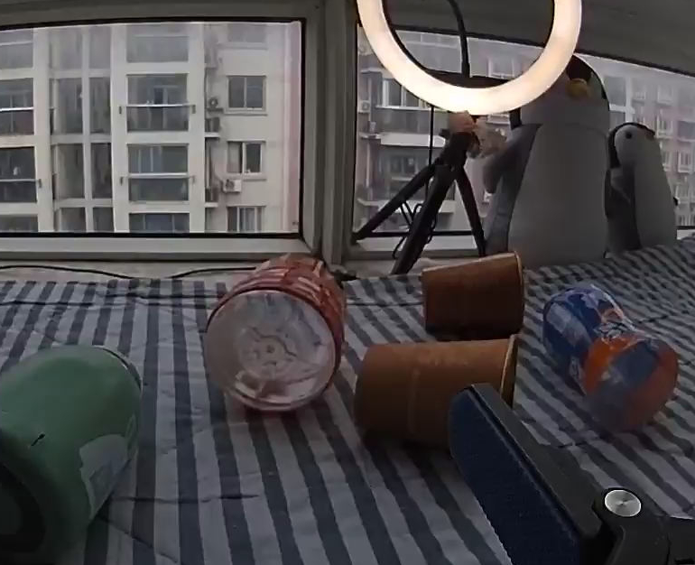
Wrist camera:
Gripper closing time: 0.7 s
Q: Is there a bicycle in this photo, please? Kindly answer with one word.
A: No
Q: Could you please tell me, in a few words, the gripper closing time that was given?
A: 0.7 s
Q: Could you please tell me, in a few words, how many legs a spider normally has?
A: Eight legs
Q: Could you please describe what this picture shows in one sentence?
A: Several cups and containers lie on their sides on a striped cloth in front of windows, with a lit ring light, penguin plush toys and part of a gripper also in view.
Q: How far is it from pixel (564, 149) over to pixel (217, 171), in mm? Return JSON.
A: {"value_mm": 446}
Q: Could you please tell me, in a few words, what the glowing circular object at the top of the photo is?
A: A ring light
